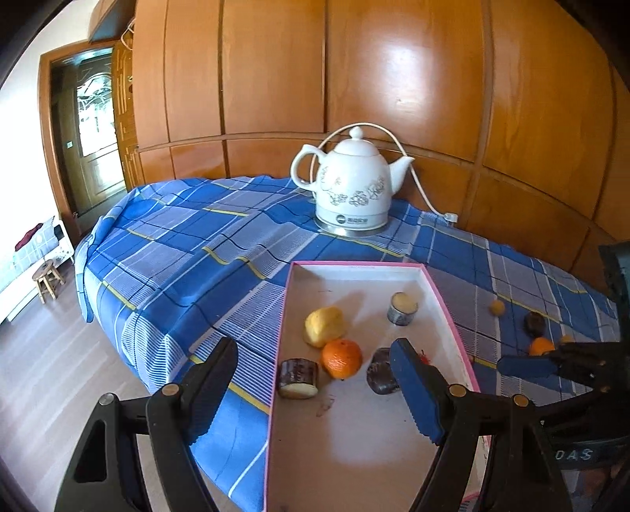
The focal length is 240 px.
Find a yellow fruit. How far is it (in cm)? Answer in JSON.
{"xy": [325, 326], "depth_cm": 24.1}
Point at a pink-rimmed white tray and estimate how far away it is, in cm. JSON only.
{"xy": [420, 315], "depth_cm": 28.1}
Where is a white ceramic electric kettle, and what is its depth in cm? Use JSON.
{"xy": [354, 185], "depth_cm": 38.6}
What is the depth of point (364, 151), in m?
0.379
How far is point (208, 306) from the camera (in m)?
0.274
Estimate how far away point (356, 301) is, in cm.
30.3
